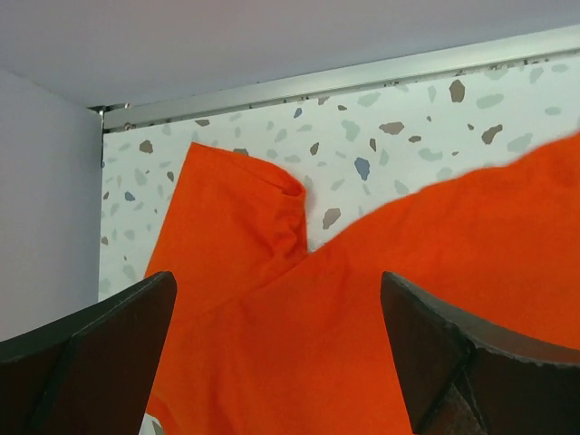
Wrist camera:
Query: Give the depth of the spot at pixel (x=259, y=364) relative to the camera. [inches] Answer in a sentence.
Result: The spot at pixel (x=259, y=364) is at a depth of 12.5 in.
Query: Kindly provide the distance between the spot at pixel (x=71, y=62) and the spot at pixel (x=248, y=99). [inches] Answer in a sentence.
Result: The distance of the spot at pixel (x=71, y=62) from the spot at pixel (x=248, y=99) is about 6.7 in.
Query: whats closer to the camera the spot at pixel (x=471, y=71) or the spot at pixel (x=145, y=159)
Answer in a sentence.
Result: Depth-wise, of the spot at pixel (x=471, y=71) and the spot at pixel (x=145, y=159), the nearer is the spot at pixel (x=471, y=71).
Query: Give me the depth of the spot at pixel (x=71, y=62). [inches] Answer in a sentence.
Result: In camera coordinates, the spot at pixel (x=71, y=62) has a depth of 13.2 in.
Query: does the spot at pixel (x=248, y=99) exceed 10 in in distance from the camera
Yes or no?
Result: Yes
Query: Estimate depth: the spot at pixel (x=202, y=299). [inches] Answer in a sentence.
Result: Judging by eye, the spot at pixel (x=202, y=299) is 13.5 in from the camera.
